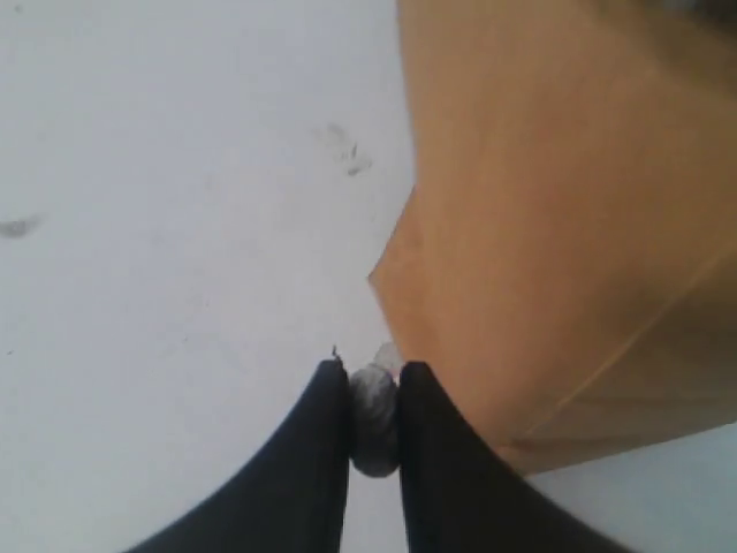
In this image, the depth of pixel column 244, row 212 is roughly 38.8 centimetres.
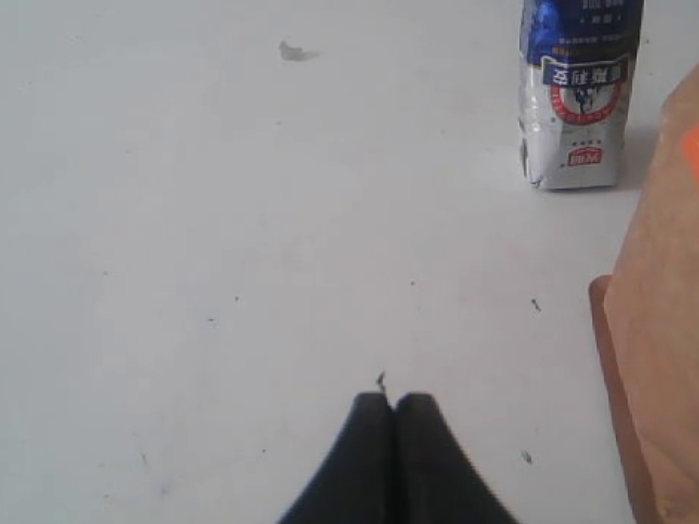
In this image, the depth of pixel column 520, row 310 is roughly 30.7 centimetres.
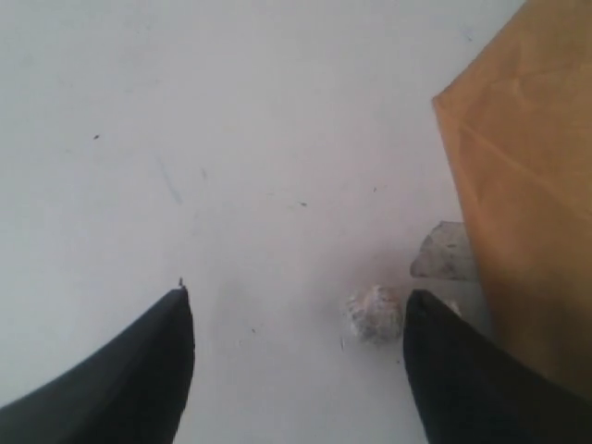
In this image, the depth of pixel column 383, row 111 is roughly 16.8 centimetres.
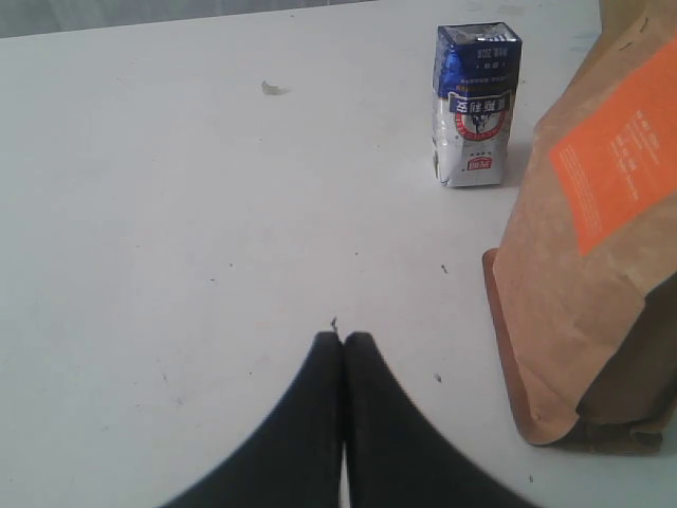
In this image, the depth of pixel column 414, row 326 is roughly 28.2 centimetres.
